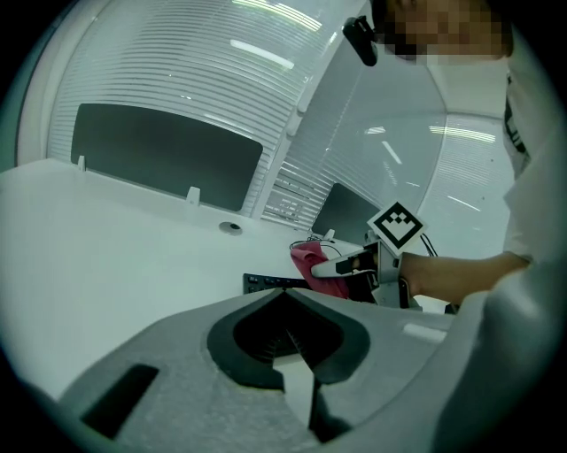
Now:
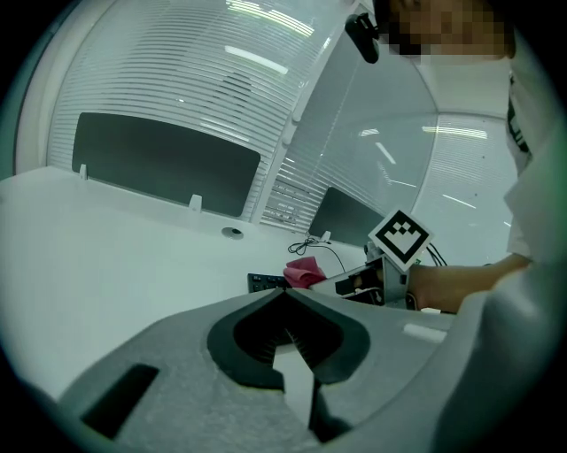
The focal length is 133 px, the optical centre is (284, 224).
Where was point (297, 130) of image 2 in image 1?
[302, 122]
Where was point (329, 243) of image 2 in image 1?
[332, 242]
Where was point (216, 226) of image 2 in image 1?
[214, 221]
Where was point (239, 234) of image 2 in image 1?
[238, 229]
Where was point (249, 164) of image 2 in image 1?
[251, 155]
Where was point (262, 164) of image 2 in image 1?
[265, 156]
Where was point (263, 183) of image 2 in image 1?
[265, 177]
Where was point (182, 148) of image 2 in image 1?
[182, 138]
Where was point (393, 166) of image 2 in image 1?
[399, 166]
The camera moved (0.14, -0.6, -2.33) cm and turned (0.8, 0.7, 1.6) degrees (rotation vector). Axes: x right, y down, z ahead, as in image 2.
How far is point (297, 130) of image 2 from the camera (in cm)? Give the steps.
In image 1: (302, 122)
Lens distortion: too large to triangulate
Estimated depth ≈ 45.4 cm
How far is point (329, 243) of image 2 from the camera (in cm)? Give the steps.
In image 1: (332, 242)
Lens distortion: small
With the camera's turn undone = (332, 242) rotated by (-0.8, -0.7, -1.6) degrees = (331, 242)
Shift in x = 331 - 329 = 2 px, too small to triangulate
Estimated depth ≈ 65.1 cm
